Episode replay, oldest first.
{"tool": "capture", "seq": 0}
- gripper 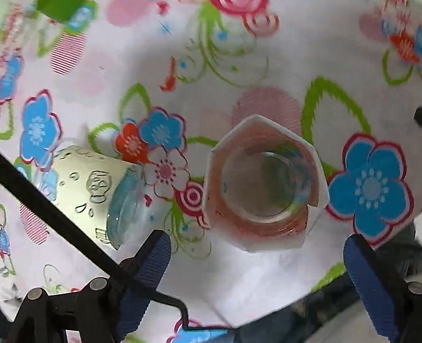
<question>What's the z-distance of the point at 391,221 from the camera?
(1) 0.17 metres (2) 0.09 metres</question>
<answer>(1)</answer>
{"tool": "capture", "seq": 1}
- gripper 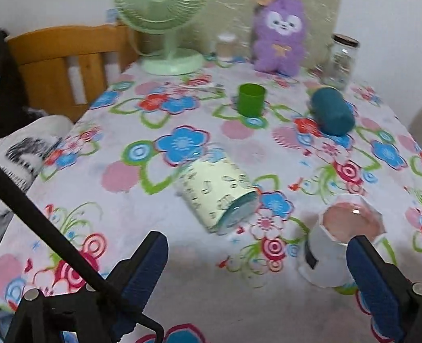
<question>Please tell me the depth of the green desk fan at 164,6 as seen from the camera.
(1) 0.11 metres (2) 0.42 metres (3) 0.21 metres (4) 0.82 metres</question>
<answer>(2)</answer>
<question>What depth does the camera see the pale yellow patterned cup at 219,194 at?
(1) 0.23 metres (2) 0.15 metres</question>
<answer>(1)</answer>
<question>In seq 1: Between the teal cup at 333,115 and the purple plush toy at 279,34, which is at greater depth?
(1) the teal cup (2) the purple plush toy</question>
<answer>(2)</answer>
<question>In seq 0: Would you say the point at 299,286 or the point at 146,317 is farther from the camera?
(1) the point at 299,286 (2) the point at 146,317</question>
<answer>(2)</answer>
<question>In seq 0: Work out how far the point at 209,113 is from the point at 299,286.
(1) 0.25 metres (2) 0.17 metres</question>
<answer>(2)</answer>
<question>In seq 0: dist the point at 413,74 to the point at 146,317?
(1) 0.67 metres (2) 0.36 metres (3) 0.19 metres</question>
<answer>(2)</answer>
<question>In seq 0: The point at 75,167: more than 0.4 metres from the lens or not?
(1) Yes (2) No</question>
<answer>(2)</answer>
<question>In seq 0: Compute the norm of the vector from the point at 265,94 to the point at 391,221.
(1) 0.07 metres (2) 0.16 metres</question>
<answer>(2)</answer>
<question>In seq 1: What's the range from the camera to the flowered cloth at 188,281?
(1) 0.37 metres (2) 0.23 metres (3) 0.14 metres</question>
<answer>(2)</answer>
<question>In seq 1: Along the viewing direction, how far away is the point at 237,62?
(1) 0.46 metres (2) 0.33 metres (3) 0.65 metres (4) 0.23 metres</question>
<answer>(3)</answer>
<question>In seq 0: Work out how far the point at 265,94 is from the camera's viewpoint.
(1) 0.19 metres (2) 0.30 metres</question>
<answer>(1)</answer>
